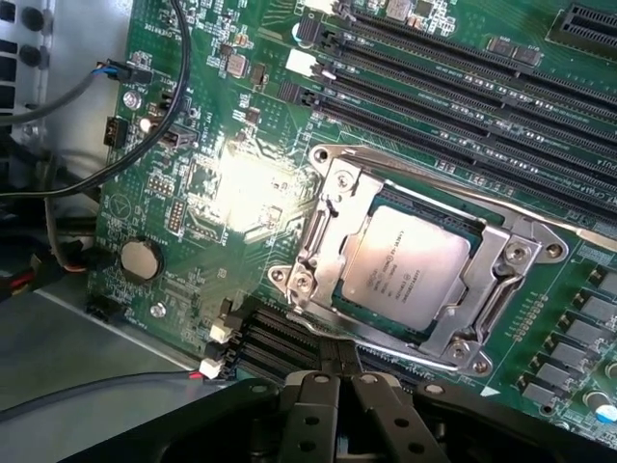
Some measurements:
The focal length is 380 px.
What's the depth of the green motherboard located at (169, 289) in this frame in inches?
7.4
What's the depth of the spot at pixel (120, 405) in this frame in inches?
6.2
What's the depth of the metal retention bracket located at (322, 206) in this frame in inches?
5.9
What's the depth of the spot at pixel (229, 74) in this frame in inches?
6.0
What's the depth of the spot at pixel (78, 52) in this frame in inches?
7.2
